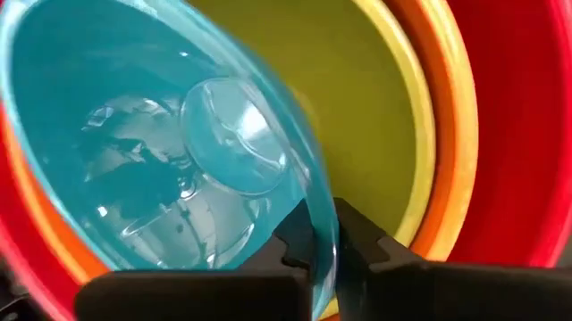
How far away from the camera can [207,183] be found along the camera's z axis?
0.478 feet

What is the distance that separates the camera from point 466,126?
10.4 centimetres

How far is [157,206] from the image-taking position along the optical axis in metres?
0.14

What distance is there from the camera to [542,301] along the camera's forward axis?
3.5 centimetres

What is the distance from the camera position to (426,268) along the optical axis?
0.04m

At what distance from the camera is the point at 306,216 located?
0.280ft

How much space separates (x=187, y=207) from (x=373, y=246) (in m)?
0.10

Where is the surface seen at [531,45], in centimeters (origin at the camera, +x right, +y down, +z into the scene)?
(9.2, -4.4, 10.8)

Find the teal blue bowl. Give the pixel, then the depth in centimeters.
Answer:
(179, 160), 14.5 centimeters

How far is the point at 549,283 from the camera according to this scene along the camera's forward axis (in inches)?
1.34

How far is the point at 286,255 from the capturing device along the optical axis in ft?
0.20

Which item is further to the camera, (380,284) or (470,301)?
(380,284)

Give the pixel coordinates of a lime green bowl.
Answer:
(358, 98)

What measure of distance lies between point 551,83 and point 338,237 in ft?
0.33

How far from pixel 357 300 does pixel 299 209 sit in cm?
3.1

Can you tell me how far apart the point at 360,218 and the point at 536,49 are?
95mm

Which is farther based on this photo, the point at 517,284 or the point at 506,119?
the point at 506,119

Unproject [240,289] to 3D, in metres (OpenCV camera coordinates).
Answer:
(-0.006, 0.015, 0.034)

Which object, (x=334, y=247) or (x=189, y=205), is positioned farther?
(x=189, y=205)
